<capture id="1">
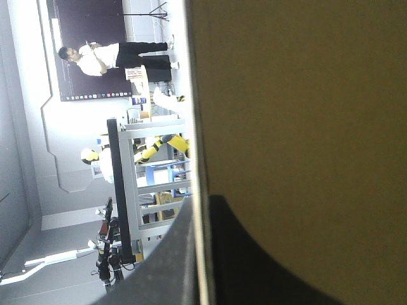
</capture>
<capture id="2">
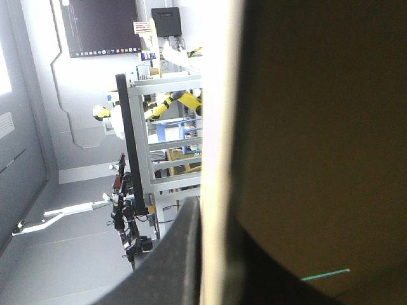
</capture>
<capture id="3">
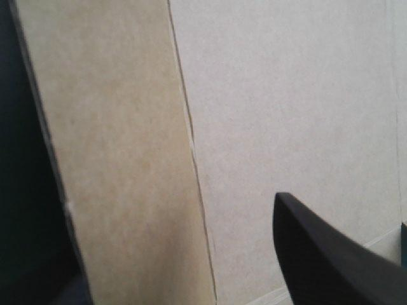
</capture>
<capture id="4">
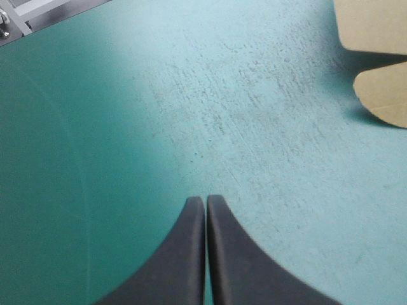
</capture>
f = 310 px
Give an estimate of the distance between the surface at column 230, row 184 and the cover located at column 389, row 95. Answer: 0.24 m.
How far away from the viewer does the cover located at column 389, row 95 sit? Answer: 0.41 m.
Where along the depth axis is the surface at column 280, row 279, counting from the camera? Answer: 0.07 m.
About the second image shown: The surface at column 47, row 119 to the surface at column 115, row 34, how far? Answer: 1.75 m.
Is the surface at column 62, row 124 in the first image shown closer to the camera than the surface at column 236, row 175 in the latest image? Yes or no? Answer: No.
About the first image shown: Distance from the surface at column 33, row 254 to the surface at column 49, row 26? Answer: 3.33 m.
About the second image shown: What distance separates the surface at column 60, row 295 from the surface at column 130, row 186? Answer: 1.94 m.
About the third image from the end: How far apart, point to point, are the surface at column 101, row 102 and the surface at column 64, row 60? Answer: 0.82 m.
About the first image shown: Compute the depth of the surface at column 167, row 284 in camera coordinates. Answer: 0.06 m.
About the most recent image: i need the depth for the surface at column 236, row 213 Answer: 0.42 m.
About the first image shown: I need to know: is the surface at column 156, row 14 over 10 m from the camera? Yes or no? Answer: No.
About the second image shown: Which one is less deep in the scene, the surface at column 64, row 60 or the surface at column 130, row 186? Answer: The surface at column 130, row 186.
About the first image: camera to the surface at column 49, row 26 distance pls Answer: 4.73 m.
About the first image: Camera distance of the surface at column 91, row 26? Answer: 4.82 m.
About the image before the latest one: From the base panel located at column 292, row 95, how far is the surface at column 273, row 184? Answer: 0.06 m.
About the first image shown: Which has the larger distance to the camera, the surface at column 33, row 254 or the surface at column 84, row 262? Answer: The surface at column 33, row 254.
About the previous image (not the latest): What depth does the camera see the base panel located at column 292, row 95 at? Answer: 0.20 m.
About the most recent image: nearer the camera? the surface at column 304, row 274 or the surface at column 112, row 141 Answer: The surface at column 304, row 274.
